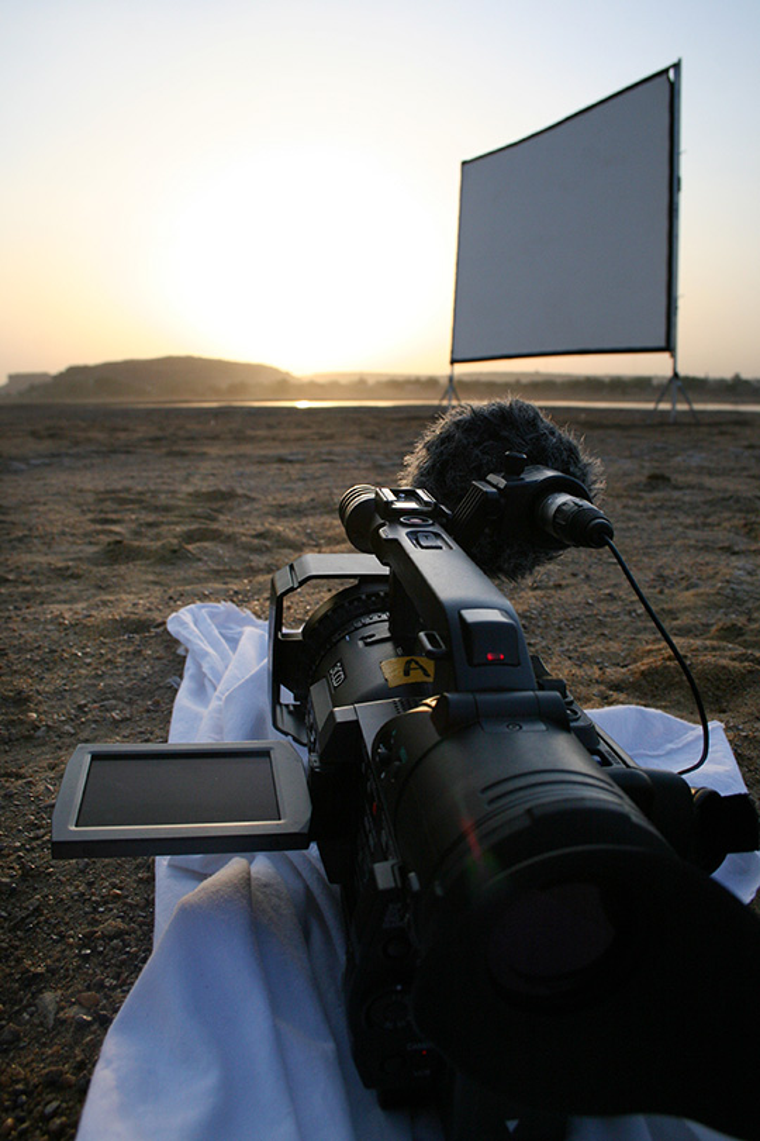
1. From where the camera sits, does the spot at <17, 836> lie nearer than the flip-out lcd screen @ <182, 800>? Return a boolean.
False
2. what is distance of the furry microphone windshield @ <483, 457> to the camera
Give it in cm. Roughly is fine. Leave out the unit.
52
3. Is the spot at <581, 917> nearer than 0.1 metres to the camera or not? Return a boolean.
False
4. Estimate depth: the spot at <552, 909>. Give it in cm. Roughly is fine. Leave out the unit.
29
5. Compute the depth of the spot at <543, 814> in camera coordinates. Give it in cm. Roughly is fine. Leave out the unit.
27
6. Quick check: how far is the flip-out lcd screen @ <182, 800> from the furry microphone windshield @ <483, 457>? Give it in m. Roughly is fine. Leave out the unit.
0.24
